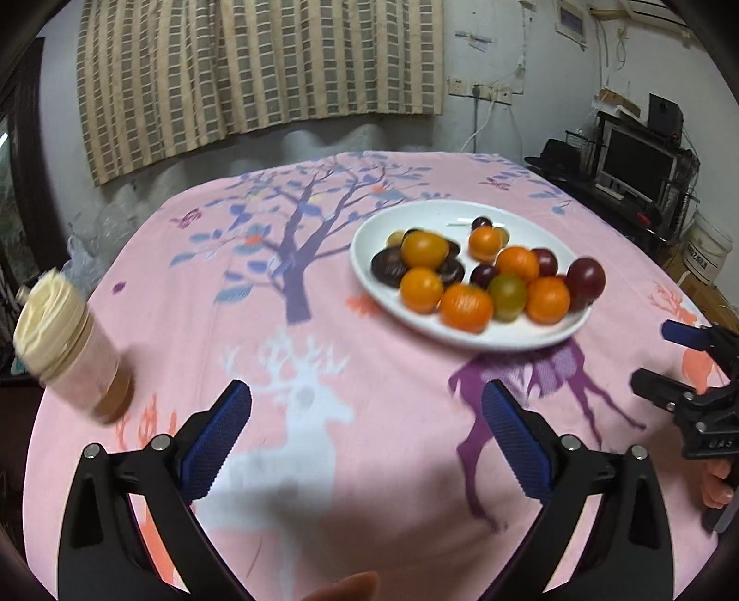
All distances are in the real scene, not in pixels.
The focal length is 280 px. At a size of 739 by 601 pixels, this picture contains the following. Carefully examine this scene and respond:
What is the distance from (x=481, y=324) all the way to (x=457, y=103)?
1.18 metres

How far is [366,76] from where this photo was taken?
79.8 centimetres

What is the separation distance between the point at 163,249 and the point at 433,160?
1.991ft

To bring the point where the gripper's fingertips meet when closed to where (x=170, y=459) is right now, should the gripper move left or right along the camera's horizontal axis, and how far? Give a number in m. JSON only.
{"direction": "left", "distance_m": 0.055}

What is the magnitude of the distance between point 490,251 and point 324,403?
22.6cm

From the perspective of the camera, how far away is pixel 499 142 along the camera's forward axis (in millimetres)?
1061

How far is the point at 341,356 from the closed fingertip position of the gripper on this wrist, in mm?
89

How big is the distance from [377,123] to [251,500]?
3.843ft

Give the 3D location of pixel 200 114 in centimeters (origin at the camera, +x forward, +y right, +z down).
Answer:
(62.0, -50.8, -58.4)

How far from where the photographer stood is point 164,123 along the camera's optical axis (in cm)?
61.4

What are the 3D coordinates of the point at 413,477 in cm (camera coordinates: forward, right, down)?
(14.8, 2.9, 10.5)

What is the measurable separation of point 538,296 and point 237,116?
0.95 m

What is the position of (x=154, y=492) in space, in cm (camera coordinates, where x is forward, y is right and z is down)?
(4.3, -5.1, 4.5)

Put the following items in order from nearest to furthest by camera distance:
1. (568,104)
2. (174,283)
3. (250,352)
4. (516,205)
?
(250,352) < (174,283) < (516,205) < (568,104)

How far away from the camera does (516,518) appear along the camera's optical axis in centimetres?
11.7

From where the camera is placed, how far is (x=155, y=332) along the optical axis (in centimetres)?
23.5

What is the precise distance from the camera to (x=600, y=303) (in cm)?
24.5

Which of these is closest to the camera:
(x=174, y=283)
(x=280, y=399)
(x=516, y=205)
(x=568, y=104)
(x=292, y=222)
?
(x=280, y=399)

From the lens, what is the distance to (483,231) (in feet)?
0.93

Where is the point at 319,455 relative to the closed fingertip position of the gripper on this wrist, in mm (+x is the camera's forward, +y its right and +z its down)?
(30, -29, 60)

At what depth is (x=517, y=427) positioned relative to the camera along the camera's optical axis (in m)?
0.08

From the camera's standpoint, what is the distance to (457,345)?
0.711 feet

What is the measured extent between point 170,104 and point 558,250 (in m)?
1.10

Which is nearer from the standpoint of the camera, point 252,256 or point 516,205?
point 252,256

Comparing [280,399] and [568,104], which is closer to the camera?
[280,399]

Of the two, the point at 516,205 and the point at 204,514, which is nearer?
the point at 204,514

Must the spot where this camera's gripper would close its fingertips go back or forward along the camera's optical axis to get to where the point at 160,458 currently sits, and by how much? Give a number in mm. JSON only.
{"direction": "back", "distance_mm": 76}
